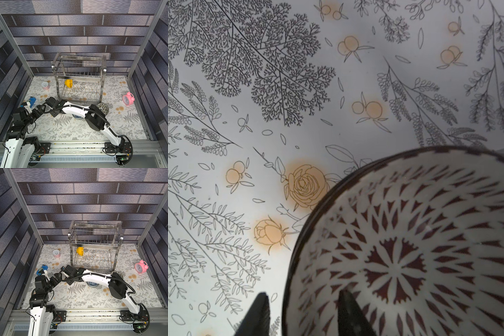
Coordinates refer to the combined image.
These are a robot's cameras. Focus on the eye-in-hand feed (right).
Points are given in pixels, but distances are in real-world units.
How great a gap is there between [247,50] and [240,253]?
136 mm

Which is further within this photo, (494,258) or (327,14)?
(327,14)

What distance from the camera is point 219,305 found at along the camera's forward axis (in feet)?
0.468

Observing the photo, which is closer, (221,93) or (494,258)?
(494,258)

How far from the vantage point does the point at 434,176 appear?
10.6 centimetres

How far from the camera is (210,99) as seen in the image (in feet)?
0.515

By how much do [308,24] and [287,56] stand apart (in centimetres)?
2.7

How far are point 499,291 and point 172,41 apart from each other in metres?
0.250

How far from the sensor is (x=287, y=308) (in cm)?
7.5

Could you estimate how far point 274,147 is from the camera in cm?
15.7

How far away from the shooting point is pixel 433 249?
131 mm

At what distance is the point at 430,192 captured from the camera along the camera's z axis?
118 millimetres

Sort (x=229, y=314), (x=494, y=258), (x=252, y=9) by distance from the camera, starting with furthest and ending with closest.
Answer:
(x=252, y=9), (x=229, y=314), (x=494, y=258)

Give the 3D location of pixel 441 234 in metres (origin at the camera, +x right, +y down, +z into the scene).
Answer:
(0.054, 0.033, 0.130)

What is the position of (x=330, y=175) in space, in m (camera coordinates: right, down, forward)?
(-0.005, 0.005, 0.158)

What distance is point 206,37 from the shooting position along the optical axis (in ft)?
0.530

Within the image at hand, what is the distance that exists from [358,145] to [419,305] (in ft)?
0.307

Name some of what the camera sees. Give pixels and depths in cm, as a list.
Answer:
- maroon-and-white patterned bowl [467, 251]: 12.7 cm
